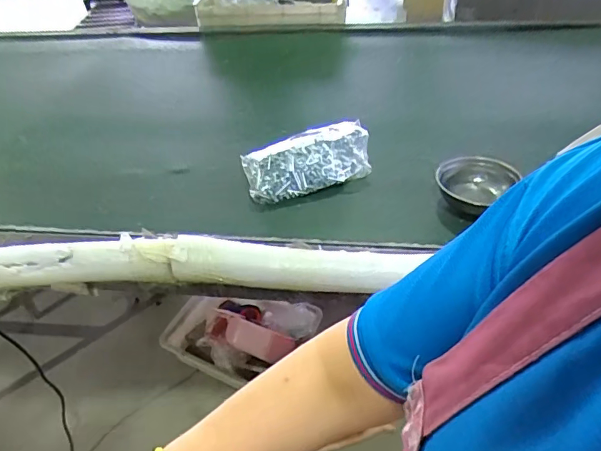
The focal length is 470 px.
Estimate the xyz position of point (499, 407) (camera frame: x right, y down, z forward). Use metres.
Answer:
(0.089, 0.082, 0.210)

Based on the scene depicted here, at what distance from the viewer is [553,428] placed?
189mm

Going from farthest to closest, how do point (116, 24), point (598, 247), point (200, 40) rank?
point (116, 24)
point (200, 40)
point (598, 247)

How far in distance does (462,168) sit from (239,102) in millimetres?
820

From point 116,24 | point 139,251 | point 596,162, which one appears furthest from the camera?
point 116,24

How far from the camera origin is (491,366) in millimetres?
223

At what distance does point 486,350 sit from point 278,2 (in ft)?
5.873

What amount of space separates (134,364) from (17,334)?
0.503 m

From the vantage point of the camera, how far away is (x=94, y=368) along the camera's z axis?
66.86 inches

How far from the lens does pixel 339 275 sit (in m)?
0.776

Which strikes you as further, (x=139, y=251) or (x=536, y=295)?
(x=139, y=251)

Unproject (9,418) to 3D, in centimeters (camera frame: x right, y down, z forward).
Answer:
(-98.0, 64.8, 157.3)

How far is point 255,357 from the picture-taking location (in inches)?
66.27

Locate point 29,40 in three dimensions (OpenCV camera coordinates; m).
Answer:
(-0.789, -0.538, 1.359)

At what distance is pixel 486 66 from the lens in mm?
1392

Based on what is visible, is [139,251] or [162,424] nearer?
[139,251]

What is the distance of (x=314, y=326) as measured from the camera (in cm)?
183.1

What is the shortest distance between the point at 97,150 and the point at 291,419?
96.8cm

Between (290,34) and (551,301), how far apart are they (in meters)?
1.635

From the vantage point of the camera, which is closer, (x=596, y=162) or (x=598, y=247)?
(x=598, y=247)

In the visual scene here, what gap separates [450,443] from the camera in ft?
0.725

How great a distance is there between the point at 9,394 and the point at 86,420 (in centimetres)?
29.4

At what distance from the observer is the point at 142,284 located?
0.872 meters
